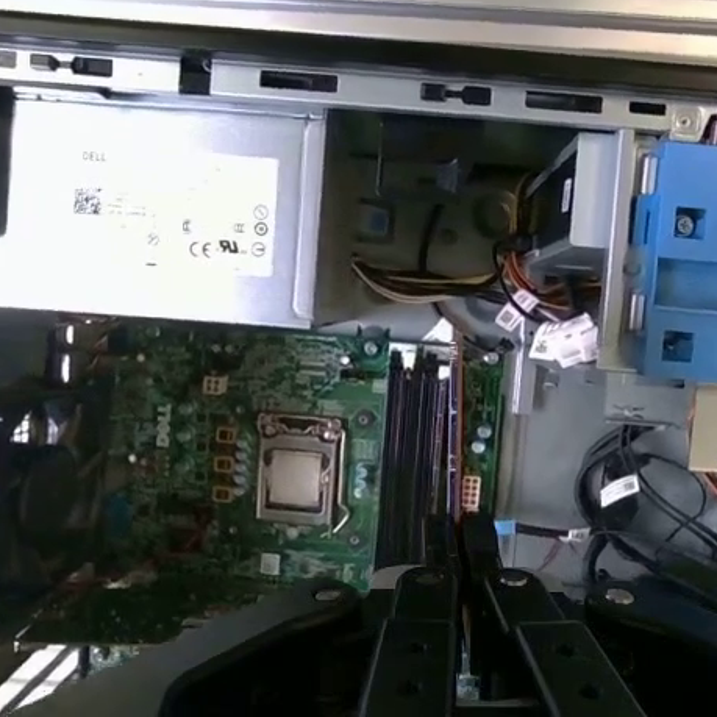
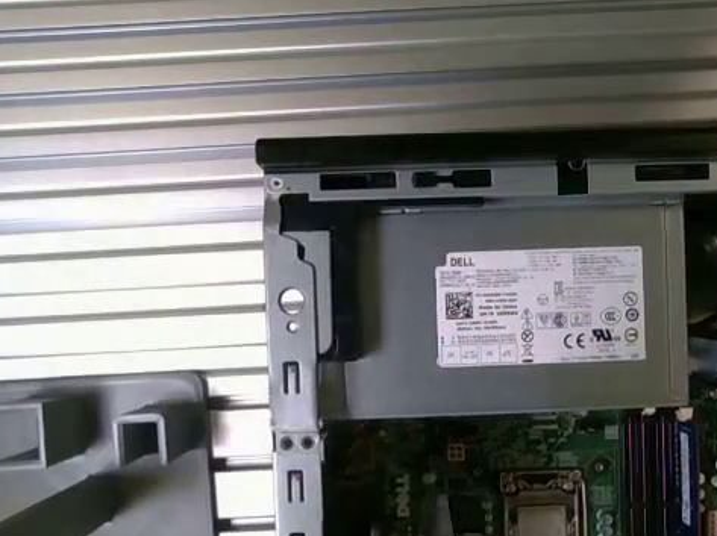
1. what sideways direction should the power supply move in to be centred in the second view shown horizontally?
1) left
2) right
1)
